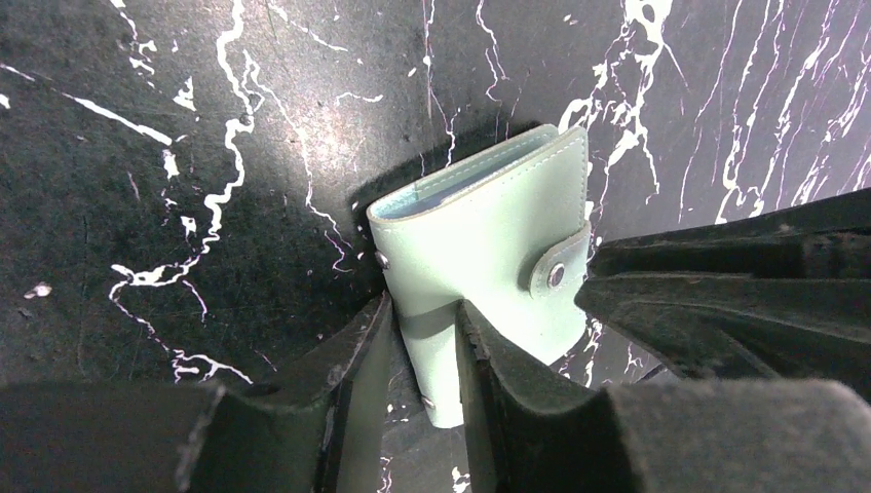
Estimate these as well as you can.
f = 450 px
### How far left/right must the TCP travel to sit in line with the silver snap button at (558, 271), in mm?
right: 49 mm

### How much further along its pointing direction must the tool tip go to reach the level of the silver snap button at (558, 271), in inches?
0.5 in

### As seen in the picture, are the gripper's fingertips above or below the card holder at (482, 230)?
below

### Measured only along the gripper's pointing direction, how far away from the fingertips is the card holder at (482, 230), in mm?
9 mm

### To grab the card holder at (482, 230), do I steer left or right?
right

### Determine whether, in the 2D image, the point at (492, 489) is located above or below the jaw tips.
below

